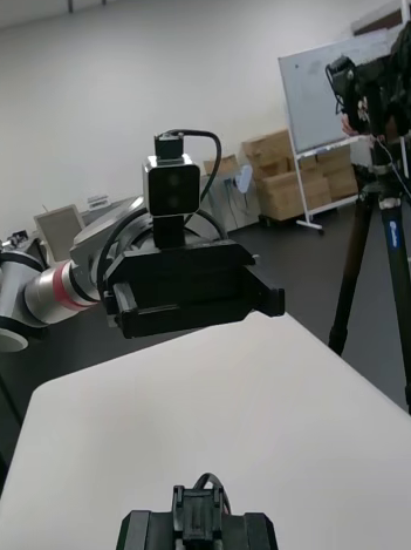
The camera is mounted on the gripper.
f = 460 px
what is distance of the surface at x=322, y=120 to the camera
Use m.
4.71 metres
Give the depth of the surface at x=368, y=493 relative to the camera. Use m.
0.62 metres
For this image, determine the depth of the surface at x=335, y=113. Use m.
4.70 metres
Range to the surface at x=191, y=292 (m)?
0.36 metres
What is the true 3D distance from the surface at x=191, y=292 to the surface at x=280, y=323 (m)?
0.91 metres
